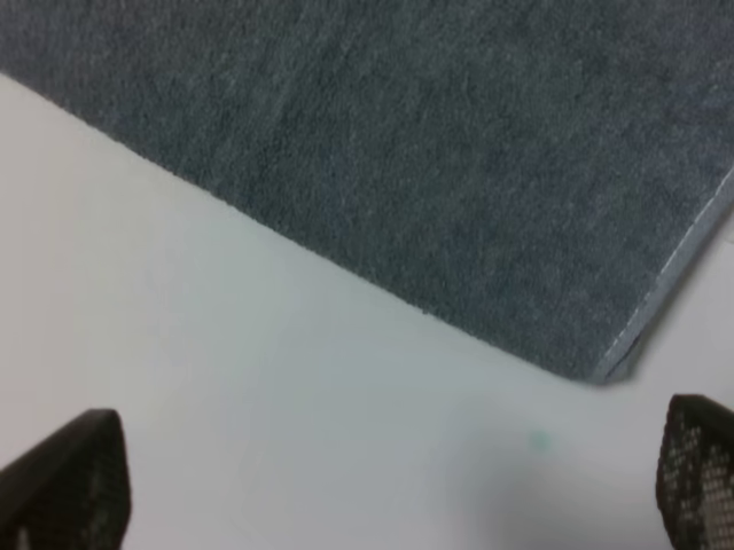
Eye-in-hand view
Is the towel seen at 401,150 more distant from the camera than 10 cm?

Yes.

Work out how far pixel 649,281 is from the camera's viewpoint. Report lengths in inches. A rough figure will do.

It's roughly 10 in from the lens.

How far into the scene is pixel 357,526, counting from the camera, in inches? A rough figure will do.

That's 12 in.

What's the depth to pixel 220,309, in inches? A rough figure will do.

Maybe 11 in.

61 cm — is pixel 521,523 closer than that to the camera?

Yes.

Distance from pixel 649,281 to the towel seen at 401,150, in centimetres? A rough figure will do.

Estimated: 10 cm.

